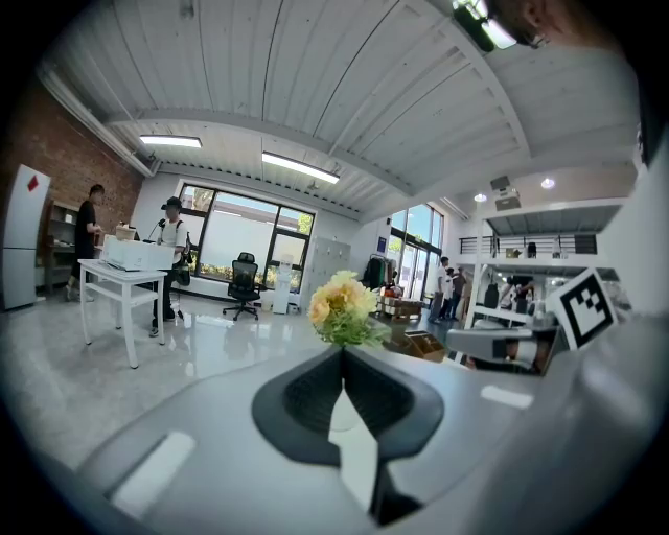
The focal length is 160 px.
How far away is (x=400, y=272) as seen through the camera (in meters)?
4.963

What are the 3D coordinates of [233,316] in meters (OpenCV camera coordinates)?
(-1.836, 0.856, 2.423)

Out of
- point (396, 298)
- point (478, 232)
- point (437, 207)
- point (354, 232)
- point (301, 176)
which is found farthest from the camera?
point (437, 207)

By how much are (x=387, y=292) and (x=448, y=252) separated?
352.3 cm

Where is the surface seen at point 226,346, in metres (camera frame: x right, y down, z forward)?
(-1.342, 0.950, 1.551)

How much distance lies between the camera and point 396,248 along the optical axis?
487.3 centimetres

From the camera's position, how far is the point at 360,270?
4.322 metres

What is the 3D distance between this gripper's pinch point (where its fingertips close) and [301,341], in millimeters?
2391

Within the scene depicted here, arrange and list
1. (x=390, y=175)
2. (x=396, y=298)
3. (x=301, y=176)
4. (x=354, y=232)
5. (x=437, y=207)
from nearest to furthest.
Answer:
(x=390, y=175) < (x=301, y=176) < (x=396, y=298) < (x=354, y=232) < (x=437, y=207)

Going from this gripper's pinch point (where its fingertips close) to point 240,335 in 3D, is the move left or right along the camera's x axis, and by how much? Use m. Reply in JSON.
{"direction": "left", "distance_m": 1.345}

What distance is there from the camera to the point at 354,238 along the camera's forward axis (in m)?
4.278

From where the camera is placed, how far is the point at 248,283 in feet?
9.229

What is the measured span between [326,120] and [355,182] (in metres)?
1.406

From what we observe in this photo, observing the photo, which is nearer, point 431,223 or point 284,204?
point 284,204

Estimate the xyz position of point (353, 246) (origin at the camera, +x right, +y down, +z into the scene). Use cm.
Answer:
(43.4, -58.9, 426.2)

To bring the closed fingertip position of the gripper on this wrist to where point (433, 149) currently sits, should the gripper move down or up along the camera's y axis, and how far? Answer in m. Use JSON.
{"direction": "up", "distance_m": 1.582}

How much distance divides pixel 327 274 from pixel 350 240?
126.4cm

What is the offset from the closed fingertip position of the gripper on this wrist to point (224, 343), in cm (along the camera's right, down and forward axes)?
(-140.9, 88.2, 148.0)

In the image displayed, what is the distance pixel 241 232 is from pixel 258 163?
1.640m

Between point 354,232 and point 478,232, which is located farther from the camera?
point 354,232

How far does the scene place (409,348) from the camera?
0.585m

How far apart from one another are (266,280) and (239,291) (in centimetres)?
99.1

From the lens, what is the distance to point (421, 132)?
54.19 inches

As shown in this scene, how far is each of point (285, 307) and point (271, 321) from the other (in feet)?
1.856

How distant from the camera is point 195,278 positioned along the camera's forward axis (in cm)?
276.4

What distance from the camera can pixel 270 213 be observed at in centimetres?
361.4
